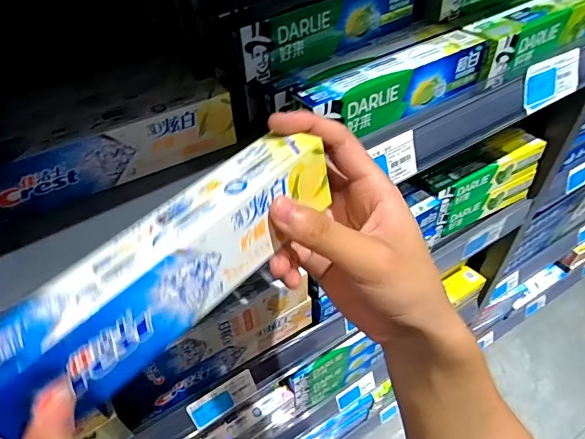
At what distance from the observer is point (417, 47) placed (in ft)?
1.305

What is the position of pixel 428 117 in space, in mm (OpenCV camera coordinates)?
(121, -90, 396)

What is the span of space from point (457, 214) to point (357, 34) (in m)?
0.296

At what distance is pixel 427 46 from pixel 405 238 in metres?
0.226

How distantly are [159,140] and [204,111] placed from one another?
44mm

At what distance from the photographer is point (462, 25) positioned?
0.419m

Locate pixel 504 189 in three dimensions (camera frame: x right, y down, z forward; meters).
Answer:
(0.293, -0.040, 0.613)

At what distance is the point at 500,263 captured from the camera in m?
0.779

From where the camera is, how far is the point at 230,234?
216 mm

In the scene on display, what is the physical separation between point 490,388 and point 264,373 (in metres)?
0.250

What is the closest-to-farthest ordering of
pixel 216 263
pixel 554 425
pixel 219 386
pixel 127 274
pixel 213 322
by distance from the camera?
pixel 127 274 < pixel 216 263 < pixel 213 322 < pixel 219 386 < pixel 554 425

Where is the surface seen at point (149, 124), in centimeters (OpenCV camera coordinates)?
(-11.4, -7.5, 32.6)

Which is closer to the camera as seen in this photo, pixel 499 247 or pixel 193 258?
pixel 193 258

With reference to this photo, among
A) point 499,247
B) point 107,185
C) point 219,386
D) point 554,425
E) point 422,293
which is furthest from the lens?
point 554,425

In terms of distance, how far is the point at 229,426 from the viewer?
0.545 metres

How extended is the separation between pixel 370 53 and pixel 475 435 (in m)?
0.326

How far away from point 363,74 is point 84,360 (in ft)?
0.985

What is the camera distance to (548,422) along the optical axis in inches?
42.55

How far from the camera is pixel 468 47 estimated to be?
39.2 cm

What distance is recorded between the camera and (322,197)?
267 mm

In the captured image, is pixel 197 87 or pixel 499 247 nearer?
pixel 197 87

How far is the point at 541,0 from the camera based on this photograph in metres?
0.457

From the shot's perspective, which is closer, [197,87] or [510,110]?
[197,87]
